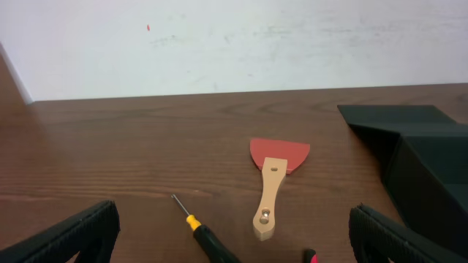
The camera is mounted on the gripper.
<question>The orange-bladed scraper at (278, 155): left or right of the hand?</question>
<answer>right</answer>
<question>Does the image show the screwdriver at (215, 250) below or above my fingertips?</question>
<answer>below</answer>
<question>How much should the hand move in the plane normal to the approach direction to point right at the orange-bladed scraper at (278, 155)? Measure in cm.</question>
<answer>right by 6.6 cm and down by 12.0 cm</answer>
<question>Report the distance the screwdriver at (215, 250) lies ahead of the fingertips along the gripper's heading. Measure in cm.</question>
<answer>~9.1 cm</answer>
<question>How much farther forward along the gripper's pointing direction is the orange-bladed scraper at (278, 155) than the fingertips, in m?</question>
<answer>~0.240 m</answer>
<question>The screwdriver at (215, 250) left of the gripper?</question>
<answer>yes</answer>
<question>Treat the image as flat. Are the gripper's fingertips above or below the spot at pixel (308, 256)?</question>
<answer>above</answer>
